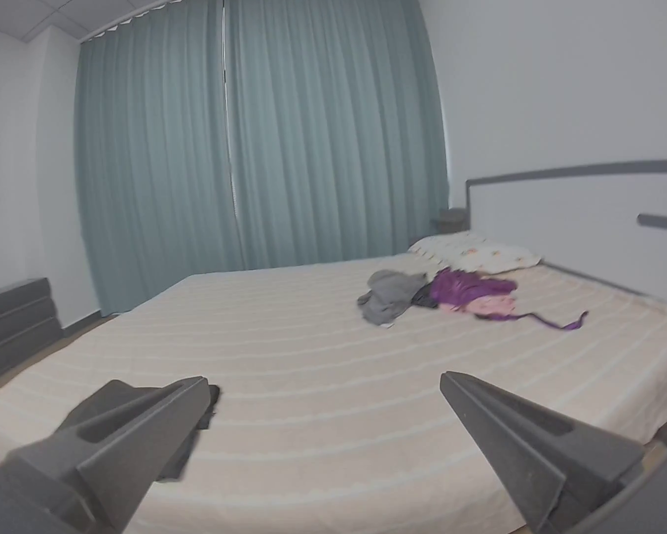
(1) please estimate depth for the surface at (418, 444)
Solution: Somewhere near 34.4 cm.
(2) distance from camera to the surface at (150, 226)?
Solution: The surface at (150, 226) sits about 183.4 cm away.
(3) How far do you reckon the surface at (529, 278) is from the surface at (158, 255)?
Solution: About 250.8 cm, straight-line.
